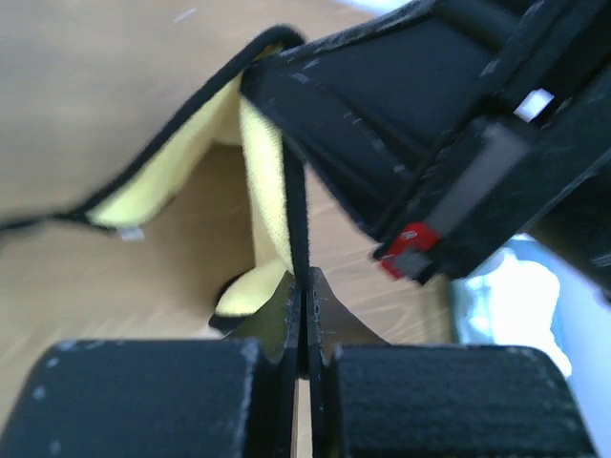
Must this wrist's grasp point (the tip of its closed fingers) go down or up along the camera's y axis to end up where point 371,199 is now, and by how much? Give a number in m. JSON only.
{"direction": "up", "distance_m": 0.025}

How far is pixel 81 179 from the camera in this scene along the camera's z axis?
0.308 metres

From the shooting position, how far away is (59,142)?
303 mm

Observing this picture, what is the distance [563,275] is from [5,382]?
76.1 centimetres

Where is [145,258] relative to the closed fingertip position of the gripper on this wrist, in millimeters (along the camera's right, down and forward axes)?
(-141, 11, 178)

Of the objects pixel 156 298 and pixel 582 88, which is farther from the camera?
pixel 156 298

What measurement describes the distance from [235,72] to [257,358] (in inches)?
4.73

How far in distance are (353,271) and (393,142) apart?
1.227ft

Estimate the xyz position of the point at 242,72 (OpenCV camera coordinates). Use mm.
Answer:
(-23, -56, 136)

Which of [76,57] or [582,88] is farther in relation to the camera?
[76,57]

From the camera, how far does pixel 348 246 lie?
467 mm

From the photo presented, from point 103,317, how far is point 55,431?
0.315 meters

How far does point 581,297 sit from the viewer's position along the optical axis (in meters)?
0.615

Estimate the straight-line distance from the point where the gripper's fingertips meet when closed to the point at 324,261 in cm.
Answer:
29.4

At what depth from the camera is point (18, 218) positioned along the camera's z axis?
11.02 inches

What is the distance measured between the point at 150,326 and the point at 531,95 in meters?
0.327

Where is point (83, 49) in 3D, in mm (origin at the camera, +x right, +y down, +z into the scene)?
(-196, -155, 325)

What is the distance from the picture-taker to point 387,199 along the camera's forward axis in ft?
0.345

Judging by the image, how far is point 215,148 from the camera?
38.3 cm

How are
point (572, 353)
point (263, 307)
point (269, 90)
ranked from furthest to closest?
point (572, 353) > point (269, 90) > point (263, 307)

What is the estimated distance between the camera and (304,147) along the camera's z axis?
0.399ft

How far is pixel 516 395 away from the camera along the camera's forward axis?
31mm

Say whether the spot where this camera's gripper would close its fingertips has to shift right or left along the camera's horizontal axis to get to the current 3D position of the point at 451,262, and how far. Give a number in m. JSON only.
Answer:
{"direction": "right", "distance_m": 0.037}

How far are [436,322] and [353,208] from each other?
491 mm

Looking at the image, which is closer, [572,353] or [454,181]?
[454,181]

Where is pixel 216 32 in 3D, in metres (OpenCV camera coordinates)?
(-0.099, -0.210, 0.405)

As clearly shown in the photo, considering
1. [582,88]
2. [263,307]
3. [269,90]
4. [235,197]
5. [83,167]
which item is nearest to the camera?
[582,88]
